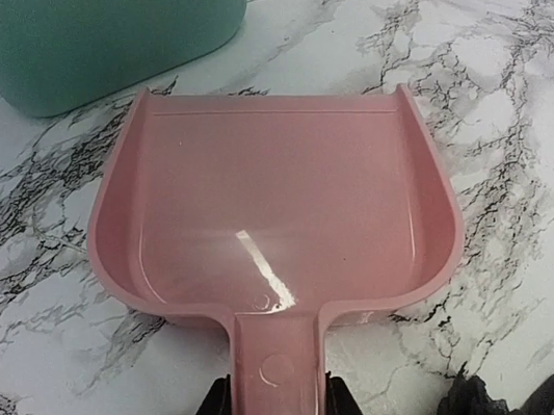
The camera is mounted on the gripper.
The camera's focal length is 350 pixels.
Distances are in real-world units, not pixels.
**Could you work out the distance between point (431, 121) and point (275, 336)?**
5.8 inches

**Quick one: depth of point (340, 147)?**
6.5 inches

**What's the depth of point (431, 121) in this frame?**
7.1 inches

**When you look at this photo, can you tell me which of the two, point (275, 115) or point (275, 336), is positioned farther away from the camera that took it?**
point (275, 115)

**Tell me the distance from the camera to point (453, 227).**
4.8 inches

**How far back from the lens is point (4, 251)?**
5.7 inches

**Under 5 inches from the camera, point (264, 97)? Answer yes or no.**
no

